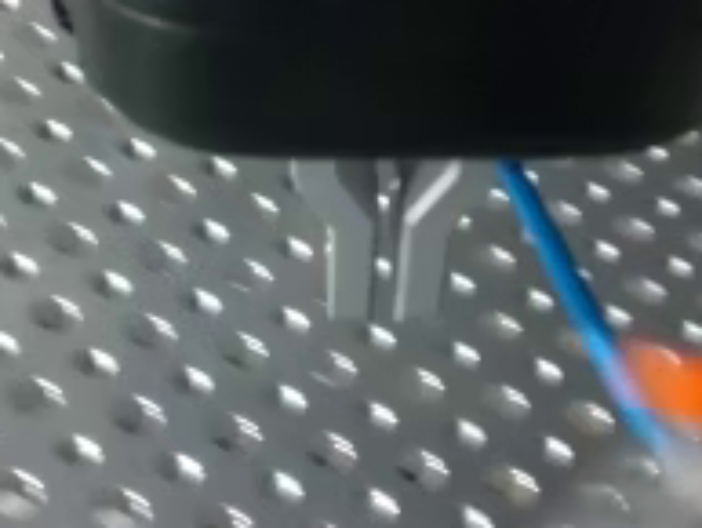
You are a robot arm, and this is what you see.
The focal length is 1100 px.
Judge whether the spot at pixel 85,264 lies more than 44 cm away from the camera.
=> No.
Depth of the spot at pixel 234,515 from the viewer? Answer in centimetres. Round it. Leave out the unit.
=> 22
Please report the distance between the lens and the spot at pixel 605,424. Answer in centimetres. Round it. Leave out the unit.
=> 25
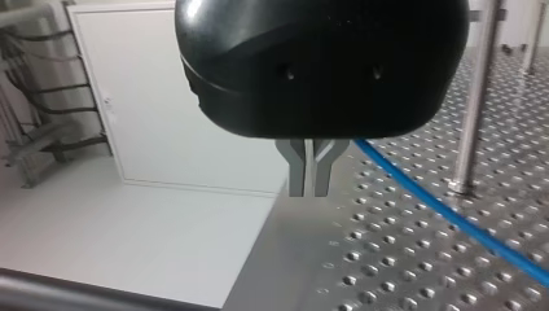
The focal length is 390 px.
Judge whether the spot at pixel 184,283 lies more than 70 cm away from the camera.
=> Yes.
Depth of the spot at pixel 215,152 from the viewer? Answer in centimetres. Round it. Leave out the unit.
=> 147
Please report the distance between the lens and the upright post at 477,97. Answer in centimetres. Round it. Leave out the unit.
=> 25
